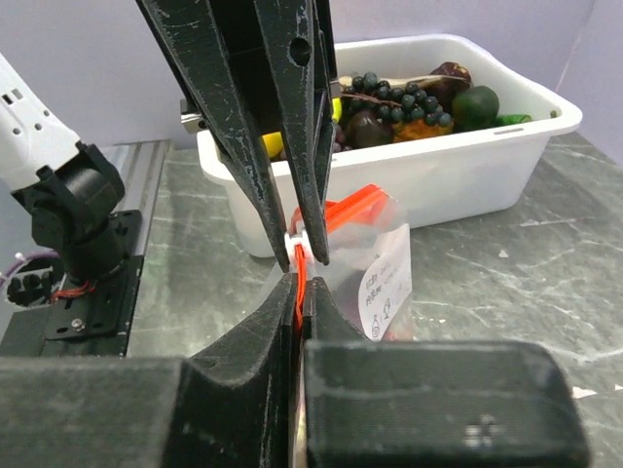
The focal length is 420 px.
What distance is point (602, 75) from the camera at? Tell me briefly. Answer: From where the picture was taken, point (602, 75) is about 668mm away.
What distance is point (120, 307) from the camera at? Tell me briefly. Answer: From where the picture was taken, point (120, 307) is about 455mm away.
What distance is point (102, 131) from the camera at? Tell me briefly. Answer: From where the picture was taken, point (102, 131) is about 708mm away.
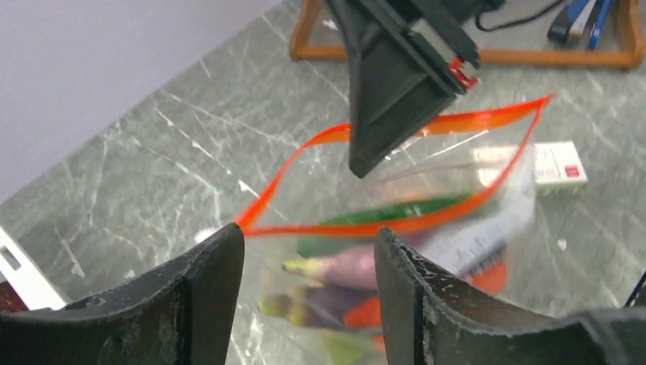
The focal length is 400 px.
What distance is point (307, 255) from the camera at? Tell me briefly. Answer: From where the picture was taken, point (307, 255) is about 246mm away.
What distance is point (424, 294) from the camera at? Tell me briefly. Answer: From where the picture was taken, point (424, 294) is about 84mm away.
What distance is point (309, 313) from the camera at? Tell me briefly. Answer: From where the picture was taken, point (309, 313) is about 279mm away.
